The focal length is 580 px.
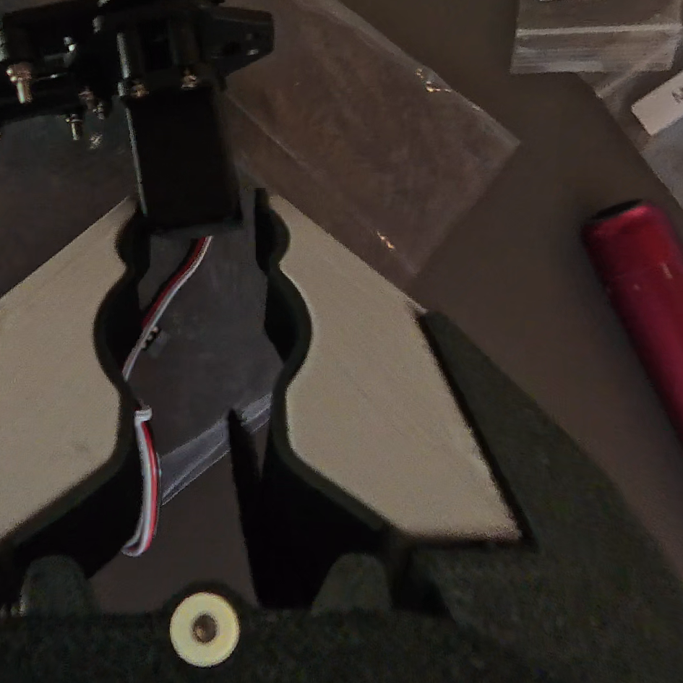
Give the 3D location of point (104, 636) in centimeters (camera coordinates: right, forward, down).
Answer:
(-2.2, 5.2, 2.6)

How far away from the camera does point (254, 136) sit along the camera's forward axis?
160mm

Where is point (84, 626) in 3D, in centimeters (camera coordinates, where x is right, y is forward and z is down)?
(-2.4, 5.2, 2.5)

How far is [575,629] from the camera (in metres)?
0.066

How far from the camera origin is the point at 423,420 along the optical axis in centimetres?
8.3

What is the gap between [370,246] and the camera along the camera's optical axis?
170mm

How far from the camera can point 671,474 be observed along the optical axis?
0.636 ft

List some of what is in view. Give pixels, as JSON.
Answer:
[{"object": "white-red wire", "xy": [144, 413]}]

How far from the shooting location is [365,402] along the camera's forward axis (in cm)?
8.3

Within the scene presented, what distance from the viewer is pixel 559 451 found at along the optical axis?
8.2 centimetres

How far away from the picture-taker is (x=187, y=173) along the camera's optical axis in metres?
0.115
